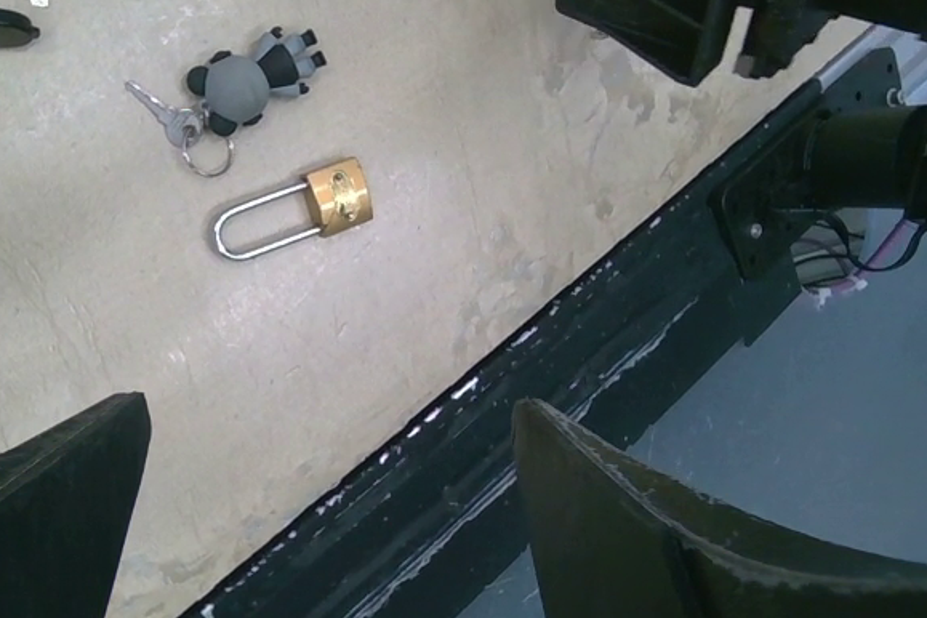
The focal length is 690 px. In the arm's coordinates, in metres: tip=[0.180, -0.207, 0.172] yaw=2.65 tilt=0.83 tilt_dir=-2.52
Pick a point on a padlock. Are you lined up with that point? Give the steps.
Padlock: pixel (332, 186)
Spot straight below the gripper: (177, 312)
Offset right in the picture ≈ 0.067 m
Offset up in the picture ≈ 0.054 m
Picture right, in the arm's axes = (cos(yaw), sin(yaw)) = (cos(2.65), sin(2.65)) = (-0.882, 0.472)
Picture up, in the arm's axes = (-sin(yaw), cos(yaw)) = (-0.472, -0.882)
Move = offset right × picture right + offset up × picture up = 0.067 × (-0.882, 0.472) + 0.054 × (-0.472, -0.882) = (-0.085, -0.016) m
Goal = tip + move = (0.180, -0.207) + (-0.085, -0.016) = (0.095, -0.223) m
Distance to move = √((-0.085)² + (-0.016)²) = 0.086 m
Lined up (within 0.02 m)? 0.086 ≥ 0.02, so no
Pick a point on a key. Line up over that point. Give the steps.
Key: pixel (181, 119)
Spot straight below the gripper: (177, 312)
Offset right in the picture ≈ 0.002 m
Offset up in the picture ≈ 0.079 m
Picture right, in the arm's axes = (cos(yaw), sin(yaw)) = (cos(2.65), sin(2.65)) = (-0.882, 0.472)
Picture up, in the arm's axes = (-sin(yaw), cos(yaw)) = (-0.472, -0.882)
Move = offset right × picture right + offset up × picture up = 0.002 × (-0.882, 0.472) + 0.079 × (-0.472, -0.882) = (-0.039, -0.069) m
Goal = tip + move = (0.180, -0.207) + (-0.039, -0.069) = (0.141, -0.276) m
Distance to move = √((-0.039)² + (-0.069)²) = 0.079 m
Lined up before moving (within 0.02 m)? 0.079 ≥ 0.02, so no
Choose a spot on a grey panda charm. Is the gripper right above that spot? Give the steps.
Grey panda charm: pixel (232, 82)
Spot straight below the gripper: (177, 312)
Offset right in the picture ≈ 0.020 m
Offset up in the picture ≈ 0.094 m
Picture right, in the arm's axes = (cos(yaw), sin(yaw)) = (cos(2.65), sin(2.65)) = (-0.882, 0.472)
Picture up, in the arm's axes = (-sin(yaw), cos(yaw)) = (-0.472, -0.882)
Move = offset right × picture right + offset up × picture up = 0.020 × (-0.882, 0.472) + 0.094 × (-0.472, -0.882) = (-0.062, -0.073) m
Goal = tip + move = (0.180, -0.207) + (-0.062, -0.073) = (0.118, -0.280) m
Distance to move = √((-0.062)² + (-0.073)²) = 0.096 m
Lined up (within 0.02 m)? 0.096 ≥ 0.02, so no
